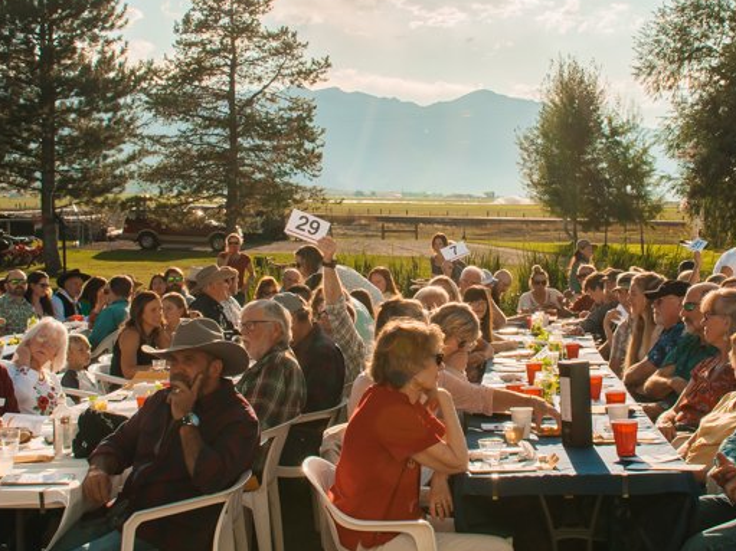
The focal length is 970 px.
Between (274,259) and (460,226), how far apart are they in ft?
94.9

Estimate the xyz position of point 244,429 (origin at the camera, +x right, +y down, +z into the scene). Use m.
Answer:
(-0.52, 0.64, 4.11)

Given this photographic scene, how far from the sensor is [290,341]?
17.9 feet

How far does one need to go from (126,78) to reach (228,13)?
5362 millimetres

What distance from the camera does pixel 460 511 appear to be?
13.1 feet

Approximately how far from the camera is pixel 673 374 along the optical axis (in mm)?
6190

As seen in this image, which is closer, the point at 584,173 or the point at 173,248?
the point at 584,173

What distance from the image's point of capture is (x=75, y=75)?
111 ft

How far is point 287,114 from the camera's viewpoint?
38.0m

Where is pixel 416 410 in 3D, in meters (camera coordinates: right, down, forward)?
(0.19, 0.51, 3.69)

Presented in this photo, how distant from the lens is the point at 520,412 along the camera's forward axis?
4387mm

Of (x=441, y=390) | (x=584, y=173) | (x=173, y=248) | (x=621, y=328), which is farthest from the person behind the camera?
(x=173, y=248)

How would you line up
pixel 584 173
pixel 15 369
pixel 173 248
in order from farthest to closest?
pixel 173 248, pixel 584 173, pixel 15 369

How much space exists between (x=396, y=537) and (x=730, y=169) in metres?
18.5

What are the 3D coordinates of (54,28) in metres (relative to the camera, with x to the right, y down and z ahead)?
(-10.78, -8.54, 33.54)

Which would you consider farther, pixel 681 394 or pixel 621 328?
pixel 621 328

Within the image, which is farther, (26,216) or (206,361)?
(26,216)

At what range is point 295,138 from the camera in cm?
3774

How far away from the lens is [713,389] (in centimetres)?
515

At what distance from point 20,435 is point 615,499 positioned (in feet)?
9.40

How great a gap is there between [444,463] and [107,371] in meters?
4.33

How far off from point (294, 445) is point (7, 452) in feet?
6.00

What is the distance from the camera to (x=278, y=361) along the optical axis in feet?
17.3
